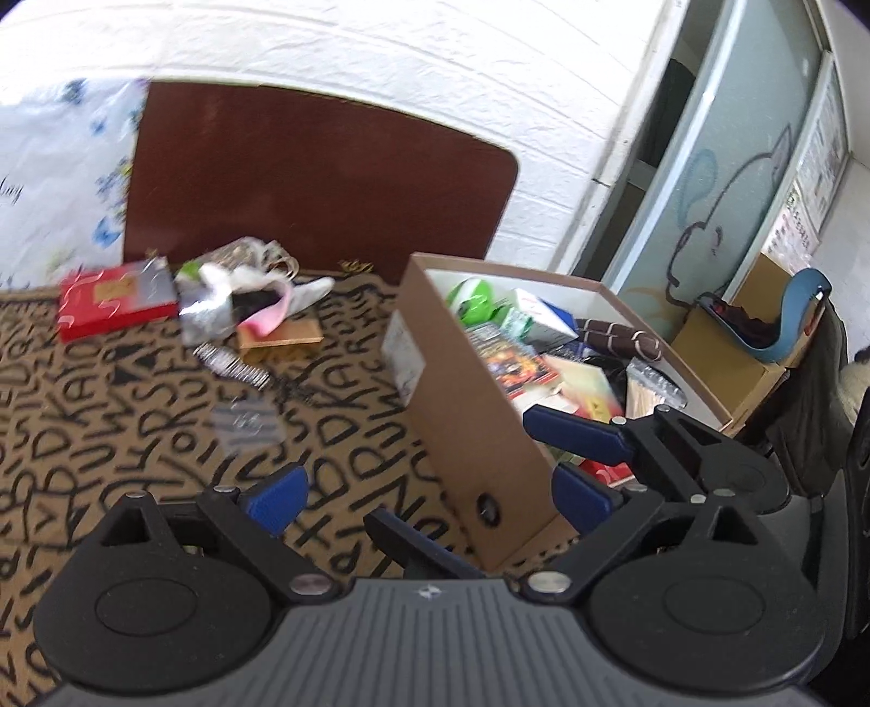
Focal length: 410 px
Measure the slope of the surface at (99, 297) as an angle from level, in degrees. 0
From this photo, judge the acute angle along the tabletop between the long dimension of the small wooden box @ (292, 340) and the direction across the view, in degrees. 28
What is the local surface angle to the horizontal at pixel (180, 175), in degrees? 86
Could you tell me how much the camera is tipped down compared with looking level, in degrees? 36
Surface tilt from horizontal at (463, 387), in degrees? 90
